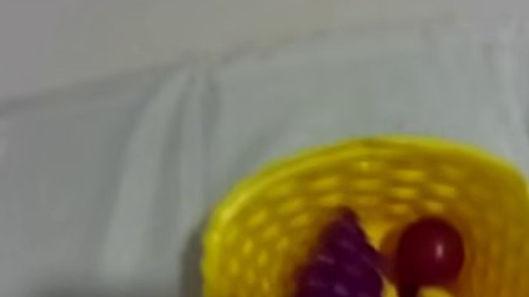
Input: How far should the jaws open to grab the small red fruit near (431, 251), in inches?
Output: approx. 2.0 inches
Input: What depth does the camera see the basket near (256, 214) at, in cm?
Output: approx. 26.9 centimetres
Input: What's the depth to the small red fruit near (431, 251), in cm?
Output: approx. 31.0 centimetres
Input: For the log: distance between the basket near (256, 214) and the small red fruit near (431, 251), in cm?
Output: approx. 11.9 centimetres
